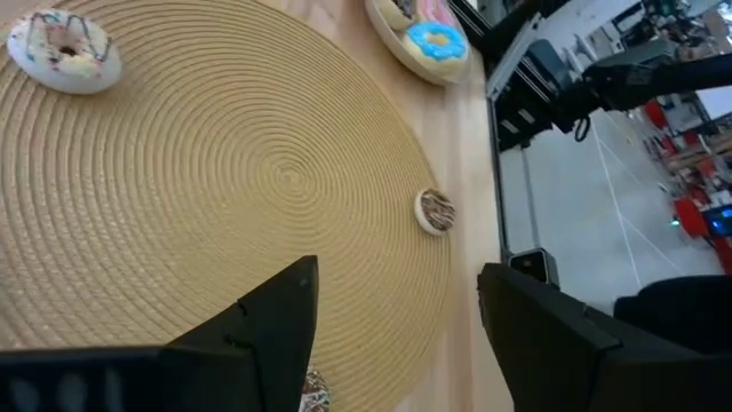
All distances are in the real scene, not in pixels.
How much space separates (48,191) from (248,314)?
0.189 meters

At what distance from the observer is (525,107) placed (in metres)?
0.729

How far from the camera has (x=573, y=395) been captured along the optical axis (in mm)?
65

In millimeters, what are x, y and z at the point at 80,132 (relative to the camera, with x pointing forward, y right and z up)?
(208, -164, 44)

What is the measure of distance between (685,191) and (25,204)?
18.447ft

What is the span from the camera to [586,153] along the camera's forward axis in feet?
11.520

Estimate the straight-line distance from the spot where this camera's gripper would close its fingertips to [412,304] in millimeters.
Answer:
223

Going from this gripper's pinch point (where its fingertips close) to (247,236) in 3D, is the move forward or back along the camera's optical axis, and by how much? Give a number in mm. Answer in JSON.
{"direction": "forward", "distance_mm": 140}

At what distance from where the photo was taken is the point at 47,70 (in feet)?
0.638

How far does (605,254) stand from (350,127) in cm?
320.6

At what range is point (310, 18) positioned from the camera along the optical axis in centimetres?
38.3

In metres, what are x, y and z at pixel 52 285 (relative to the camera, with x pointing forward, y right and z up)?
(0.176, -0.153, -0.036)

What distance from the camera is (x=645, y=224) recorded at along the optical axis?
12.564 ft

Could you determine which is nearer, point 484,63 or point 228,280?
point 228,280

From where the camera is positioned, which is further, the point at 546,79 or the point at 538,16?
the point at 546,79

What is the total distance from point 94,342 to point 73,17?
181 millimetres

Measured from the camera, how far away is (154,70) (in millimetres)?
251

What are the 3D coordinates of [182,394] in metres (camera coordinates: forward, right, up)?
(0.039, -0.020, -0.020)

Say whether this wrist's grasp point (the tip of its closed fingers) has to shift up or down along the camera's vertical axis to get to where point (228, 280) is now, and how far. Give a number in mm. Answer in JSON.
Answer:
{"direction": "down", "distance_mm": 25}

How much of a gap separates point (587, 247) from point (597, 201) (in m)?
0.710

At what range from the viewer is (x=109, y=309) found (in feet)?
0.614

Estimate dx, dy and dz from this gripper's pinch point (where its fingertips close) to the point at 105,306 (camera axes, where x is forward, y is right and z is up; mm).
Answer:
(77, -144, -30)

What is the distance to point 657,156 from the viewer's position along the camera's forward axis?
490.6cm

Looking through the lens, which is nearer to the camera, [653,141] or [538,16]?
[538,16]

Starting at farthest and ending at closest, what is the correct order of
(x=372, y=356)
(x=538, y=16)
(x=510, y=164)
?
1. (x=510, y=164)
2. (x=538, y=16)
3. (x=372, y=356)

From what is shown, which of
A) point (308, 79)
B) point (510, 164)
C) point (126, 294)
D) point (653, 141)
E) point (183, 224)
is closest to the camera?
point (126, 294)

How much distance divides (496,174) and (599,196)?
3.378 meters
